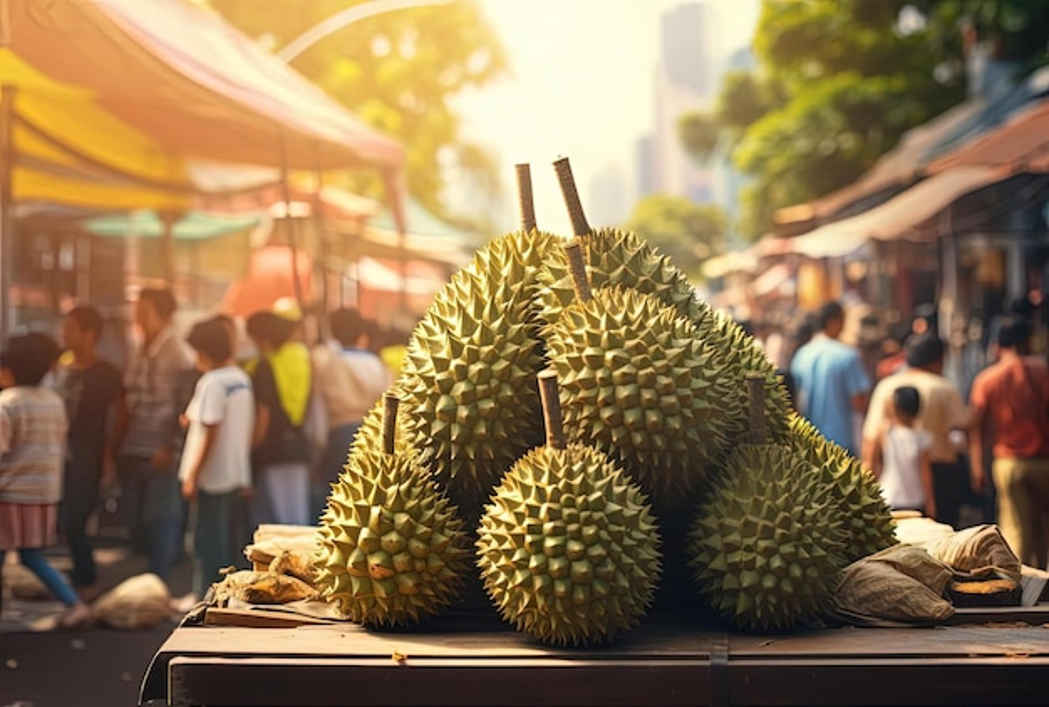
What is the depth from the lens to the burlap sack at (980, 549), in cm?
365.0
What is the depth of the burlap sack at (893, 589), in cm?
328.1
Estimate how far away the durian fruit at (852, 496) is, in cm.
356.6
